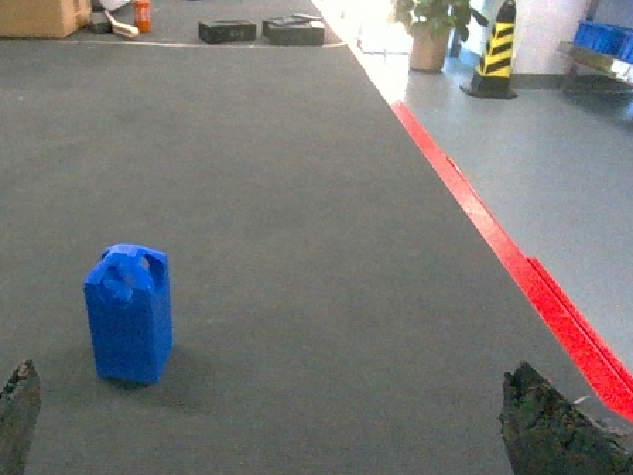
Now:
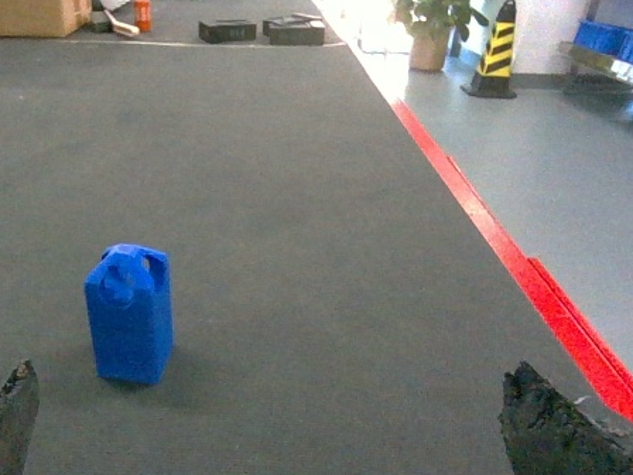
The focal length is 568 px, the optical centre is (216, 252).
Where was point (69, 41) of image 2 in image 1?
[69, 42]
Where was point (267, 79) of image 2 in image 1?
[267, 80]
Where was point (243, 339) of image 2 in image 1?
[243, 339]
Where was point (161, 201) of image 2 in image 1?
[161, 201]
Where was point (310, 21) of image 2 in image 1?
[309, 22]
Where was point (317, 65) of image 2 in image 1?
[316, 66]
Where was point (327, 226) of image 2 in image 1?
[326, 227]
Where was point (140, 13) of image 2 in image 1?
[140, 14]
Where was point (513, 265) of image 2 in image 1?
[512, 264]
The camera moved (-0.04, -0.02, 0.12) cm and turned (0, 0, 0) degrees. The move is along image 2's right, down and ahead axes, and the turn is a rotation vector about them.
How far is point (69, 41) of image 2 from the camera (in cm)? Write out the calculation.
Match in image 1: (69, 42)
Lens distortion: small
Corrected for the turn = (69, 42) rotated by (0, 0, 0) degrees = (69, 42)
Disparity in y = 42 - 41 = 1 px, too small to triangulate
Estimated depth ≈ 143.2 cm
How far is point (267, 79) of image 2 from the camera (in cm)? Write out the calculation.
Match in image 1: (267, 80)
Lens distortion: small
Corrected for the turn = (267, 80) rotated by (0, 0, 0) degrees = (267, 80)
Disparity in y = 80 - 79 = 1 px, too small to triangulate
Estimated depth ≈ 111.6 cm
